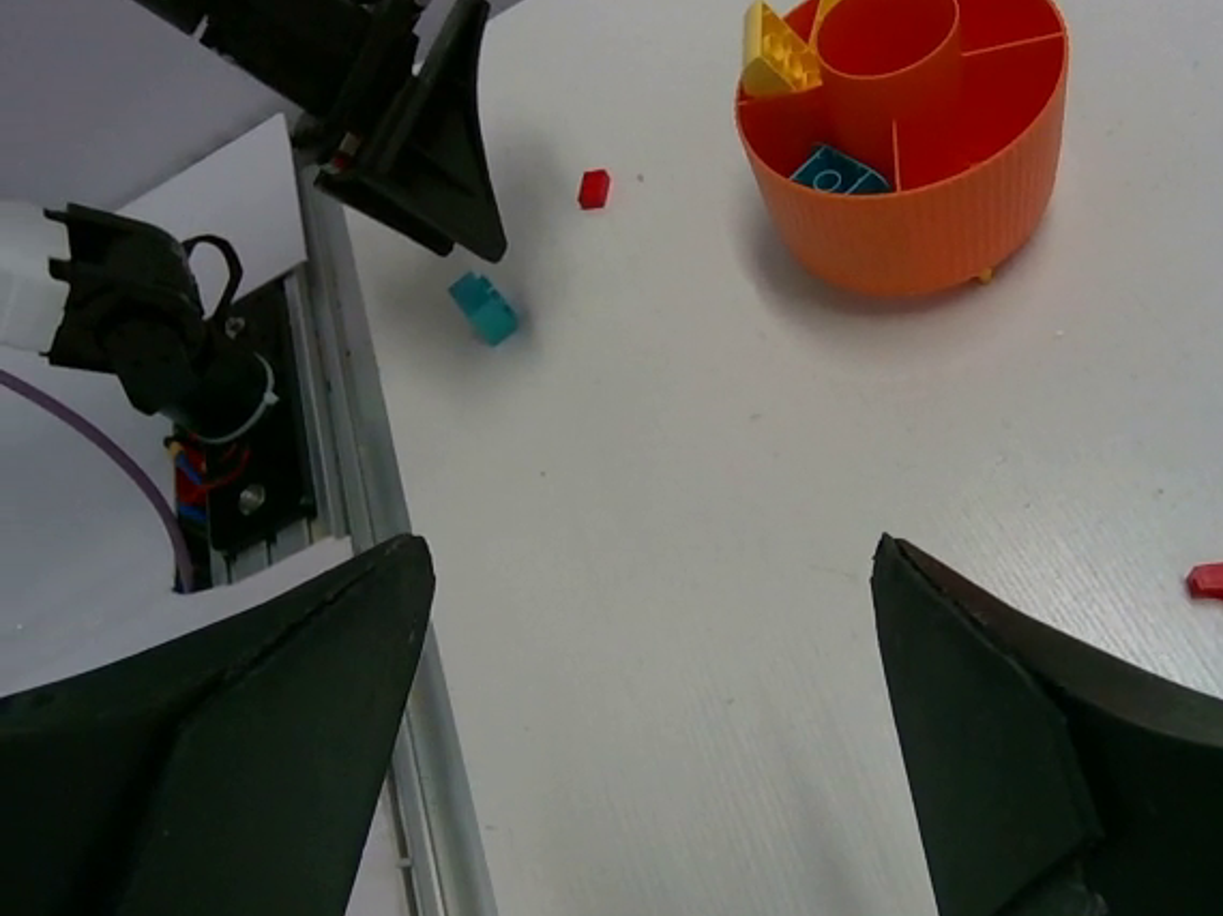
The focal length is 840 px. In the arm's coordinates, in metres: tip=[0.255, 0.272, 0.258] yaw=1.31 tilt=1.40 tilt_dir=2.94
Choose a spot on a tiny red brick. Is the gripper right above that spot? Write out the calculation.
Tiny red brick: pixel (593, 194)
Going straight down, the gripper lands at: (845, 767)
Error right in the picture ≈ -0.133 m
Error up in the picture ≈ 0.355 m
Picture right, in the arm's axes = (cos(yaw), sin(yaw)) = (cos(1.31), sin(1.31)) = (0.258, 0.966)
Picture up, in the arm's axes = (-sin(yaw), cos(yaw)) = (-0.966, 0.258)
Move = error right * picture right + error up * picture up = -0.133 * (0.258, 0.966) + 0.355 * (-0.966, 0.258) = (-0.377, -0.037) m
Goal = tip + move = (0.255, 0.272) + (-0.377, -0.037) = (-0.122, 0.235) m
Distance to move = sqrt((-0.377)^2 + (-0.037)^2) = 0.379 m
Lined up (within 0.02 m)? 0.379 >= 0.02, so no
